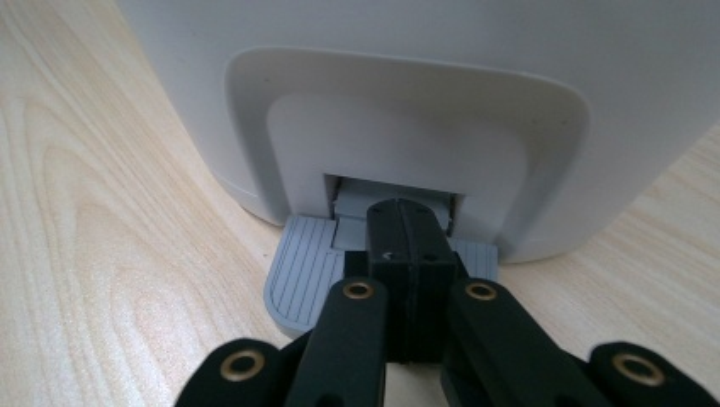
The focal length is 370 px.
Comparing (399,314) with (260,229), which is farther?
(260,229)

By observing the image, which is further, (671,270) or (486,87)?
(671,270)

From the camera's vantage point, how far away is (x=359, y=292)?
7.2 cm

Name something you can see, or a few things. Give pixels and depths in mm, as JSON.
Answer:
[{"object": "grey ribbed pedal", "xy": [298, 272], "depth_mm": 90}]

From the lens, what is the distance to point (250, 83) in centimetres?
7.7

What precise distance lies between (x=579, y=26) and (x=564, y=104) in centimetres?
1.5

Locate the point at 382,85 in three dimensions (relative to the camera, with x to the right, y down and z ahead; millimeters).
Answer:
(5, -23, 70)

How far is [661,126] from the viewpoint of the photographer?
0.069 meters

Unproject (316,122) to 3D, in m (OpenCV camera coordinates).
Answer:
(-0.010, -0.020, 0.088)

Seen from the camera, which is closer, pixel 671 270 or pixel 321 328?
pixel 321 328

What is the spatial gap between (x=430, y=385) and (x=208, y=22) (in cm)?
9.3

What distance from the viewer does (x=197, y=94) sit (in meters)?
0.084

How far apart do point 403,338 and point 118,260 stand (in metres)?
0.101

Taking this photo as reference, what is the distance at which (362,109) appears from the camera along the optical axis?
3.21 inches

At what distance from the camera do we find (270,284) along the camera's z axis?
8.8 cm

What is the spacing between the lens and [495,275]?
96mm

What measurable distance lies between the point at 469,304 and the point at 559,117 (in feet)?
0.126

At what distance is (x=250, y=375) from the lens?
54 mm
